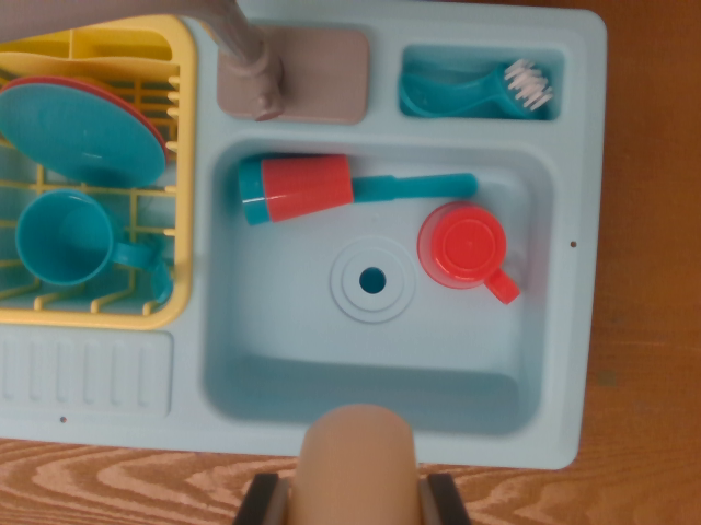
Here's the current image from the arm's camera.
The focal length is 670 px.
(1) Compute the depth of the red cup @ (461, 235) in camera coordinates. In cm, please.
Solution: 40.6 cm
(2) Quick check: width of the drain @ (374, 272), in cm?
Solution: 5.7 cm
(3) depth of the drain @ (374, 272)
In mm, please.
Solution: 455 mm
